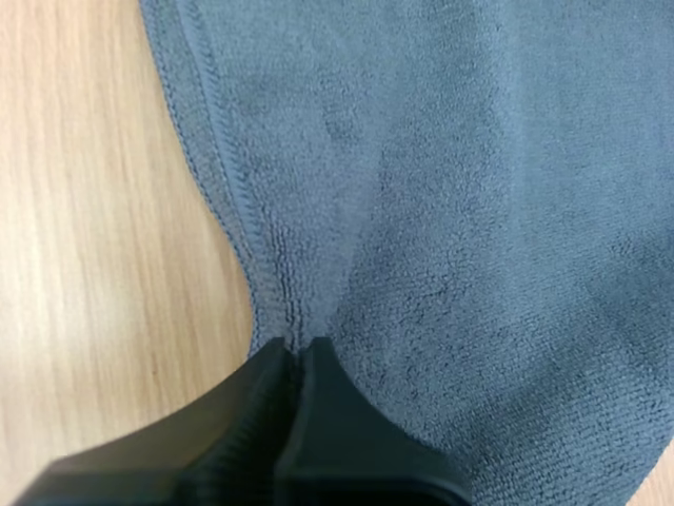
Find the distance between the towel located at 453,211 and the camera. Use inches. 6.4
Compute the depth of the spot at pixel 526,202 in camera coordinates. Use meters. 0.177
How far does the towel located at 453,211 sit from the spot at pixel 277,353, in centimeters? 9.3
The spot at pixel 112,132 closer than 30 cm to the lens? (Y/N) Y
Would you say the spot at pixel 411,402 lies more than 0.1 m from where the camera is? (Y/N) Y
